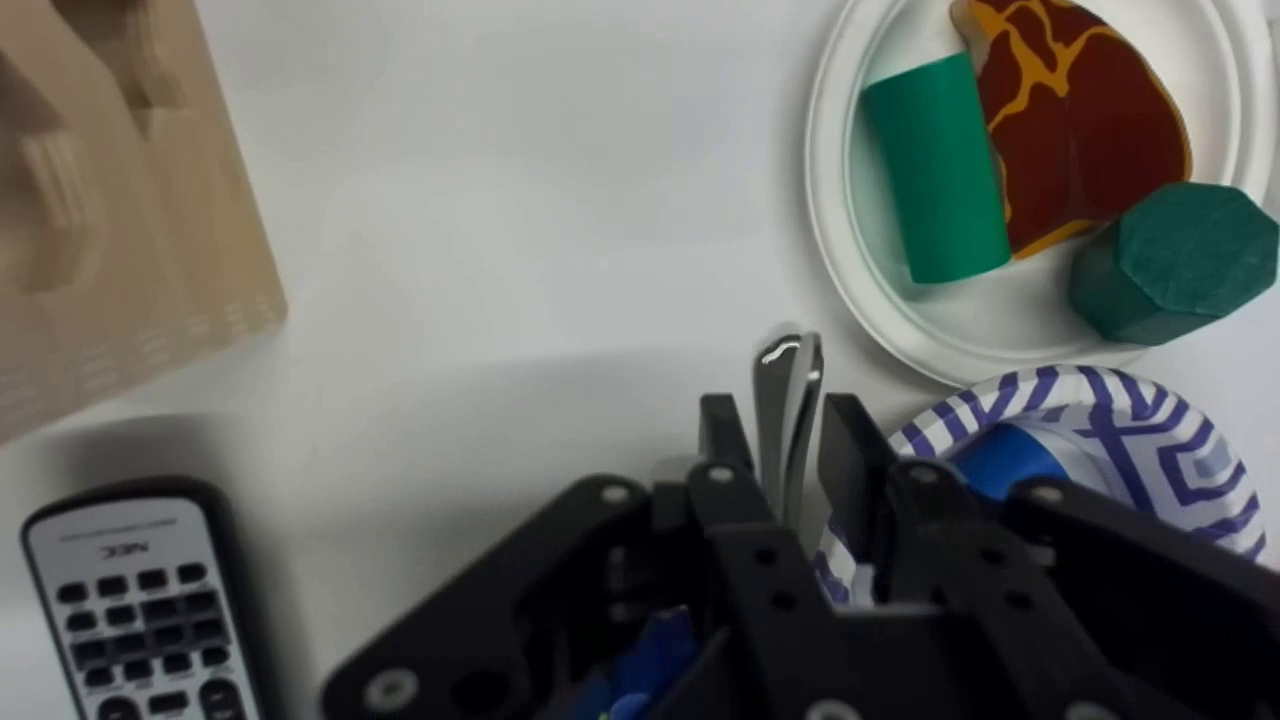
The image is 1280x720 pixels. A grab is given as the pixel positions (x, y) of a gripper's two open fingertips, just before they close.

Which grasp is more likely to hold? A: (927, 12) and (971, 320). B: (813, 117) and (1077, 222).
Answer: A

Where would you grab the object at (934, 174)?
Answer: [[911, 35], [975, 301]]

